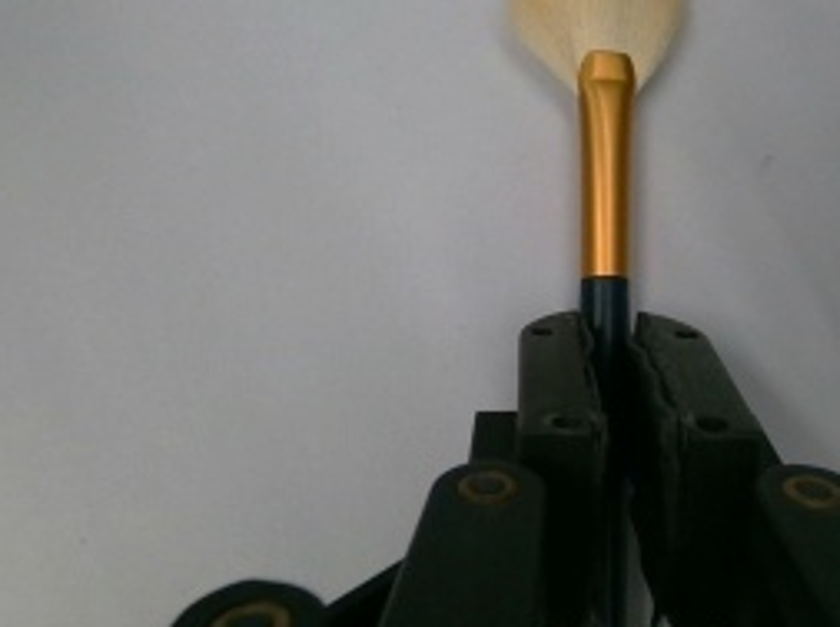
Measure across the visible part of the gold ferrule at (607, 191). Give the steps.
Physical size: about 2.8 cm
Opposite edges: (607, 54), (607, 273)
Size in the image = 273 - 54 = 219 px
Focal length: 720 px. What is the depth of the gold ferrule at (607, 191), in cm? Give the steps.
Distance from the camera = focal length * physical size / size in the image = 720 * 2.8 / 219 = 9.2 cm
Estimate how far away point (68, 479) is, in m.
0.11
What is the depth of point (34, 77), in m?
0.12
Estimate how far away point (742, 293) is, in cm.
10.8
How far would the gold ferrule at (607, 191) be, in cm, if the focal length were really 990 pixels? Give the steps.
Distance from the camera = focal length * physical size / size in the image = 990 * 2.8 / 219 = 12.7 cm
